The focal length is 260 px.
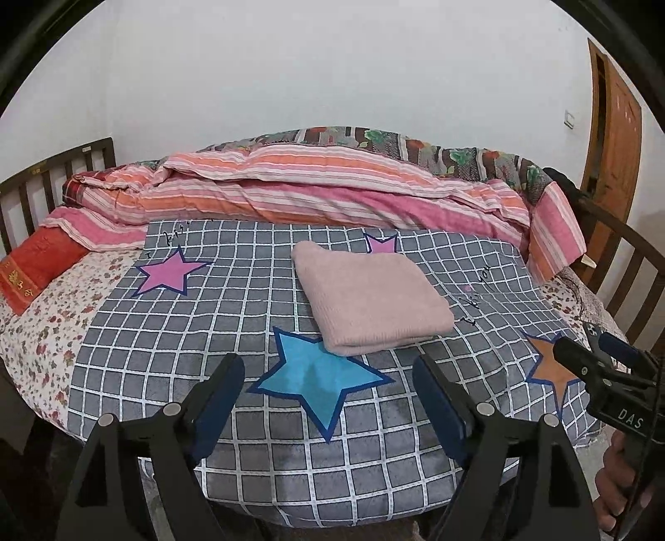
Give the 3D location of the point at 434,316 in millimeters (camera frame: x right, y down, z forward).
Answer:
(148, 37, 337)

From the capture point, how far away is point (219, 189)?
565 millimetres

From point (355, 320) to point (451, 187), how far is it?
51.2 cm

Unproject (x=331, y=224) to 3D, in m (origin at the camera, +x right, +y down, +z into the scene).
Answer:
(0.007, -0.161, 0.623)

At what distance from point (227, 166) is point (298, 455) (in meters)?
0.640

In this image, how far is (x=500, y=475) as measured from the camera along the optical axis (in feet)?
0.140

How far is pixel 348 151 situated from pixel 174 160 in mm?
473

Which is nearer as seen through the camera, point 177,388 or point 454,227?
point 177,388

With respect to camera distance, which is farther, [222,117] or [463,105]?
[222,117]

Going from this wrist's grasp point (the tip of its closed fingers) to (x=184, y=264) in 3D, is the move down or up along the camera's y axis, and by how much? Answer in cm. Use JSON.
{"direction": "up", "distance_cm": 8.8}

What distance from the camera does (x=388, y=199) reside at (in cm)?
58.2

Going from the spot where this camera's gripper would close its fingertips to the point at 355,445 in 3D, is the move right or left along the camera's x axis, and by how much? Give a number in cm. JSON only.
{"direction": "right", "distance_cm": 3.1}

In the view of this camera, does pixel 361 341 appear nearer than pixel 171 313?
Yes

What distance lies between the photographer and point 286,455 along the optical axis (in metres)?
0.234

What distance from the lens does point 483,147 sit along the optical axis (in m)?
0.660

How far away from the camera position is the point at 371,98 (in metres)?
0.626

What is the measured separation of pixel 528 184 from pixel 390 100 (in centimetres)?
50.9

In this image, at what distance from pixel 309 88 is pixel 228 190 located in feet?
1.427

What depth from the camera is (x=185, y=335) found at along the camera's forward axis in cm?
32.7

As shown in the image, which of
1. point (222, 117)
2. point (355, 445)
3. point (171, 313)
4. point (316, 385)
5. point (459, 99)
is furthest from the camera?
point (222, 117)

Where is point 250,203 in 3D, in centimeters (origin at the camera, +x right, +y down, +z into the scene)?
(-19.0, -21.0, 57.8)

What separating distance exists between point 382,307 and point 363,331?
0.055m

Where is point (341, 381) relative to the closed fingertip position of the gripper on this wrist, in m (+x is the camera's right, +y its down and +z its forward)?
(0.016, 0.076, 0.164)

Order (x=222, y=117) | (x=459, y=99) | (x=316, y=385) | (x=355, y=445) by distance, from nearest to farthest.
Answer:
1. (x=355, y=445)
2. (x=316, y=385)
3. (x=459, y=99)
4. (x=222, y=117)

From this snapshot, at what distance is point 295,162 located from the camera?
567 millimetres

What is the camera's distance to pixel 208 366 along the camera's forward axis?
0.292 meters

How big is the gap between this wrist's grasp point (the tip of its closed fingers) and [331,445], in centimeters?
17.7
